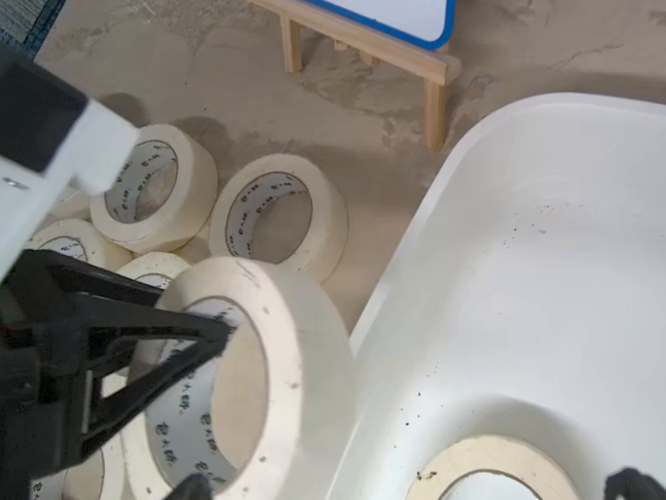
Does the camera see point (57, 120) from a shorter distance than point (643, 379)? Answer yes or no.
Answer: Yes
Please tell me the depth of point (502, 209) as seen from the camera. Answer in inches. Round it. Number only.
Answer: 14
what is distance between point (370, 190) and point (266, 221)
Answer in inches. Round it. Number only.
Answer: 4
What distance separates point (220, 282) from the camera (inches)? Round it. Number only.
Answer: 9
